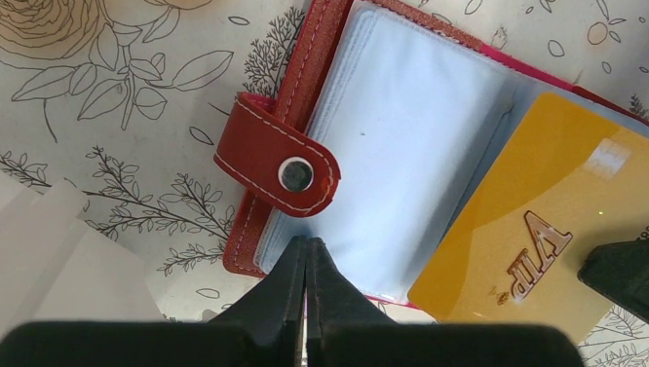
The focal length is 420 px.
**Estimate the distance between the camera and the dark-red card holder located at (288,100). Use a full sentence.**
The estimated depth of the dark-red card holder located at (288,100) from the camera is 5.2 in.

**What's the camera depth reading for the golden-tan credit card located at (552,217)? Use a full sentence.**
The depth of the golden-tan credit card located at (552,217) is 5.3 in.

**distance camera the surface at (372,21)
Use a full sentence.**
The range from the camera to the surface at (372,21) is 4.9 in.

**What distance separates the surface at (573,113) from the camera? Use a full sentence.**
The surface at (573,113) lies at roughly 5.0 in from the camera.

**depth from camera for the surface at (414,141)
Use a full sentence.**
From the viewpoint of this photo, the surface at (414,141) is 5.6 in away.

**How far is the golden-tan credit card located at (552,217) to the surface at (150,107)? Use a full sentence.**
The distance from the golden-tan credit card located at (552,217) to the surface at (150,107) is 5.1 in.

**Could you estimate how far the surface at (475,233) is from the camera? Use a full sentence.**
The distance between the camera and the surface at (475,233) comes out to 5.6 in.

**Need depth of the surface at (384,67) from the camera. Use a full sentence.**
The range from the camera to the surface at (384,67) is 5.1 in.

